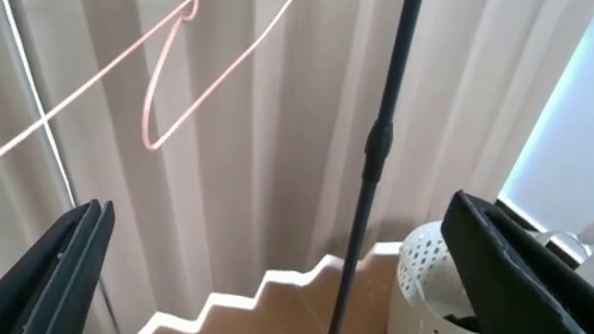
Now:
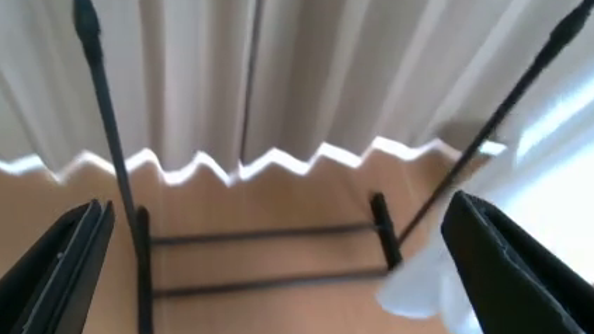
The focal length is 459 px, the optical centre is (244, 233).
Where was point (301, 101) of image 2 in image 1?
[166, 264]
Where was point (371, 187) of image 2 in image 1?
[275, 330]
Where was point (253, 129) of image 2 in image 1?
[122, 307]
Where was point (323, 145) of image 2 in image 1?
[213, 298]
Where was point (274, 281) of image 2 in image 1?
out of view
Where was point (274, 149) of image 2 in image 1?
[159, 318]
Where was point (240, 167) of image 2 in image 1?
out of view
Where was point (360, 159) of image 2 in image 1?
[256, 302]
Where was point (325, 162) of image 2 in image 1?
[219, 315]
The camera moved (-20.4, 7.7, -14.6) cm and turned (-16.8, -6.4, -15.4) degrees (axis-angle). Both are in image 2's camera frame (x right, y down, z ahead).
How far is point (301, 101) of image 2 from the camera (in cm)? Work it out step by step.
Same point in image 1: (166, 264)
Lens distortion: small
Without the rotation = (166, 264) rotated by (16.8, 6.4, 15.4) degrees = (229, 114)
Disparity in x = 229 - 301 = -72 px
Pixels from centre = 229 - 244 = -15 px
Depth = (focal length × move right - pixels from centre × move ahead) / disparity = (459 × (-20.4) - (-15) × (-14.6)) / (-72) = (-9363.6 - 219) / (-72) = -9582.6 / (-72) = 133.1 cm
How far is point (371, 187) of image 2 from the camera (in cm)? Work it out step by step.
Same point in image 1: (275, 330)
Lens distortion: small
Without the rotation = (275, 330) rotated by (16.8, 6.4, 15.4) degrees = (317, 207)
Disparity in x = 317 - 371 = -54 px
Pixels from centre = 317 - 244 = 73 px
Depth = (focal length × move right - pixels from centre × move ahead) / disparity = (459 × (-20.4) - 73 × (-14.6)) / (-54) = (-9363.6 - (-1065.8)) / (-54) = -8297.8 / (-54) = 153.7 cm
